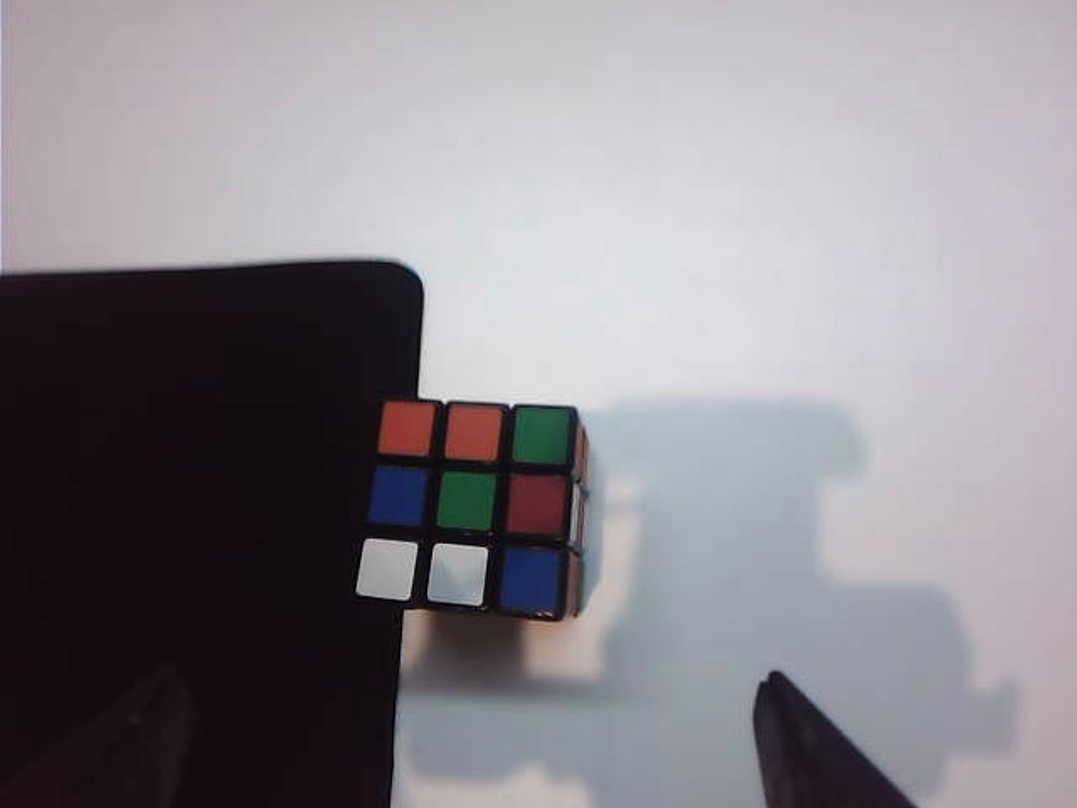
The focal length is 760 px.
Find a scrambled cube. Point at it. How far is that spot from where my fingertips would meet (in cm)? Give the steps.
Where the fingertips would meet: at (476, 699), depth ~ 9.6 cm
Scrambled cube: at (477, 505), depth ~ 20.3 cm
Ahead = object depth - fingertip depth = 20.3 - 9.6 = 10.7 cm
Right of the fingertips ~ -1.0 cm
Down from the fingertips ~ -0.9 cm
Total distance = sqrt(ahead**2 + right**2 + down**2) = sqrt(10.7**2 + (-1.0)**2 + (-0.9)**2) = 10.8 cm
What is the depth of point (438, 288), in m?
0.29
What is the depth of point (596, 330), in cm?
27.4
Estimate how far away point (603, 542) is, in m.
0.25
